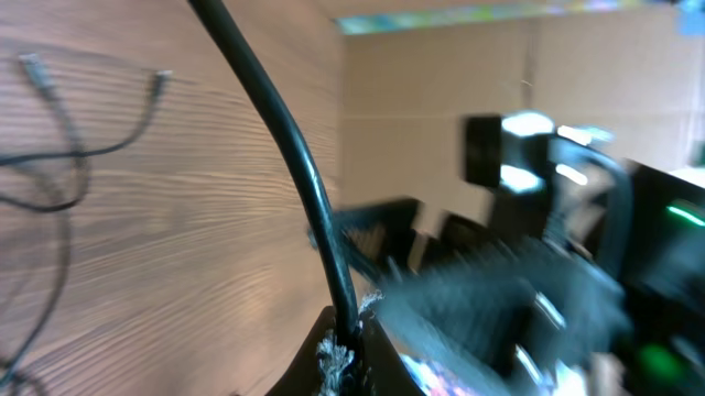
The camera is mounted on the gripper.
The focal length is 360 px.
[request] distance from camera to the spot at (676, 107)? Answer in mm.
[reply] About 697 millimeters.
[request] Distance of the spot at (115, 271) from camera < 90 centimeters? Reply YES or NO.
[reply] YES.
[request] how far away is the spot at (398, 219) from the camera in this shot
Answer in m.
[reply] About 0.231 meters.
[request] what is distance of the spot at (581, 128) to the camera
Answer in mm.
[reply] About 749 millimeters.
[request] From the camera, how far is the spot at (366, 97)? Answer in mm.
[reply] About 912 millimeters.
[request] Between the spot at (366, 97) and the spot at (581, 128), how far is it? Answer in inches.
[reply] About 19.2 inches.
